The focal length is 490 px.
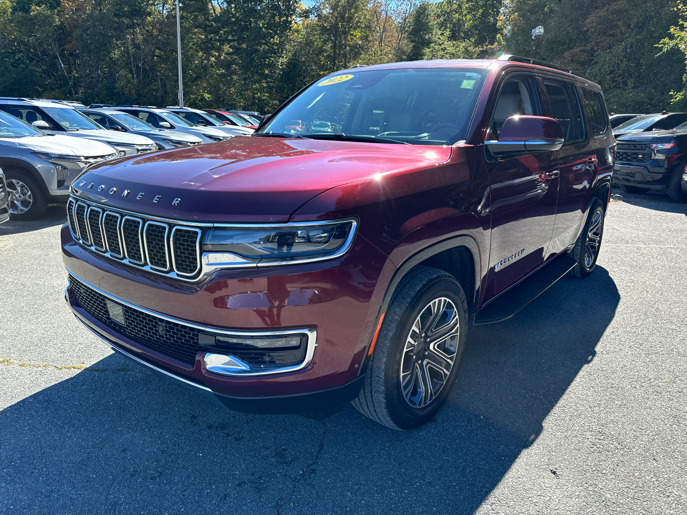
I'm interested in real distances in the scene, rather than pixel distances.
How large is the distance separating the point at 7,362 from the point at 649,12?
3147 centimetres

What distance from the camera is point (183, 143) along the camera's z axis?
39.4 feet

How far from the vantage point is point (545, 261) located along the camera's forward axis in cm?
407

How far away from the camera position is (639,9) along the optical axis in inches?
1011

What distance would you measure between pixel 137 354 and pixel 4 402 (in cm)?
112

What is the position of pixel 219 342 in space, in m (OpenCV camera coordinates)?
(-0.52, 0.36, 2.06)

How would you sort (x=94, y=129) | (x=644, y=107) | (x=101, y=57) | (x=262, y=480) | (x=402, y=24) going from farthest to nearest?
(x=402, y=24) > (x=101, y=57) > (x=644, y=107) > (x=94, y=129) > (x=262, y=480)

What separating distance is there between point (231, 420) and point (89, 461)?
0.72 meters

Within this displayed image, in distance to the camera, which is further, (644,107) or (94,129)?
(644,107)

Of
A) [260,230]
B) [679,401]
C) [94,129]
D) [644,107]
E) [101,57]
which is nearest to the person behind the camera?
[260,230]

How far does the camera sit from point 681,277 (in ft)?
18.2

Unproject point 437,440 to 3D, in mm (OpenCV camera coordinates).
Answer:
(502, 982, 2631)

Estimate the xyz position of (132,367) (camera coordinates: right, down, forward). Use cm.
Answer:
(-141, 73, 328)

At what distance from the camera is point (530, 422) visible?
2.80 meters

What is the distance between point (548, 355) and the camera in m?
3.64

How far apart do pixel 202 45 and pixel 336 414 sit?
4141 cm

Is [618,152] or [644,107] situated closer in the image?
[618,152]

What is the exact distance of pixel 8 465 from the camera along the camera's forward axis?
92.0 inches

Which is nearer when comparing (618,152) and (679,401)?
(679,401)

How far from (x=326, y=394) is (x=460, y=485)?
80cm

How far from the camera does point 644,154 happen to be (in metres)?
11.0

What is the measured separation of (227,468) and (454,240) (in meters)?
1.61

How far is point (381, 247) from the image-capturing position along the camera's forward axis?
2.11 metres
